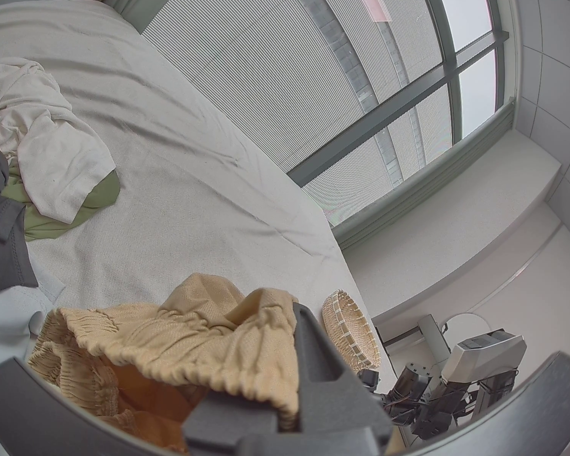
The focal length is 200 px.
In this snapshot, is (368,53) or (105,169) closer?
(105,169)

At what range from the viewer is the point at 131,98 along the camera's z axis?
1.094 ft

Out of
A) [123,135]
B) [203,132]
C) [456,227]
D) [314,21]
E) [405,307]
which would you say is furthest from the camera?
[405,307]

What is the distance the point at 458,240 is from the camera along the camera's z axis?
1.533 metres

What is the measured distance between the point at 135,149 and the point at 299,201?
963 mm

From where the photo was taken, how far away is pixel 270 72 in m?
0.904

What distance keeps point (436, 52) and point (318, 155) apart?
4.282ft

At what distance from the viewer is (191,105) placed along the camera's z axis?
0.603m

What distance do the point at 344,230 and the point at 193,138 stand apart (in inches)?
62.91

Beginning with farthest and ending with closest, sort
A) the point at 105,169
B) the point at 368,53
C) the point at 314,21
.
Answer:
1. the point at 368,53
2. the point at 314,21
3. the point at 105,169

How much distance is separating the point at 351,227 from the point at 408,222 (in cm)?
67.4

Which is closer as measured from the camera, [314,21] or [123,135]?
[123,135]

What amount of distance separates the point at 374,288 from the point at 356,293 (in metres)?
0.918

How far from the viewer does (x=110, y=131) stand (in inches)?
10.21

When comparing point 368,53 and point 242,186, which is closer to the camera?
point 242,186

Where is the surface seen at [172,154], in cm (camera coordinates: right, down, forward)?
(-25.9, -16.2, 39.4)

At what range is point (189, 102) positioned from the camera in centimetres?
60.7

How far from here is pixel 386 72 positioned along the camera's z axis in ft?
3.341

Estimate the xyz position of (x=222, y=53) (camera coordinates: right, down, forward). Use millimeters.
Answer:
(-330, -898, 759)

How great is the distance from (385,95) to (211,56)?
1208 millimetres

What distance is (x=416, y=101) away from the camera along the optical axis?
1081 mm

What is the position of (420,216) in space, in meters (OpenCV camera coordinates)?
(1.415, -0.085, 1.827)

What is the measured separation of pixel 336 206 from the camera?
5.776 feet
